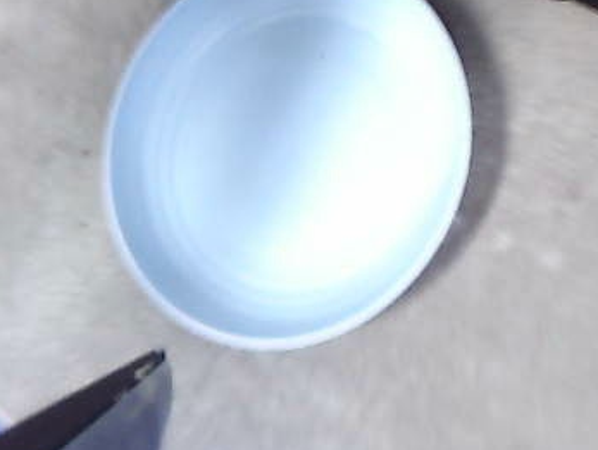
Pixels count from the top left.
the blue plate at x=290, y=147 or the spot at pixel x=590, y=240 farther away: The blue plate at x=290, y=147
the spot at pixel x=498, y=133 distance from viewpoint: 36.4 centimeters
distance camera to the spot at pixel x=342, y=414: 38.0 centimeters
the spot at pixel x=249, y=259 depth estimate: 41.6 centimeters
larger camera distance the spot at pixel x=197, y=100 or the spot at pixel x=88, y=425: The spot at pixel x=197, y=100
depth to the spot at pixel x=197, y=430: 41.5 centimeters
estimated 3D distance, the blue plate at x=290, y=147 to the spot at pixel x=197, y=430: 15.4 centimeters
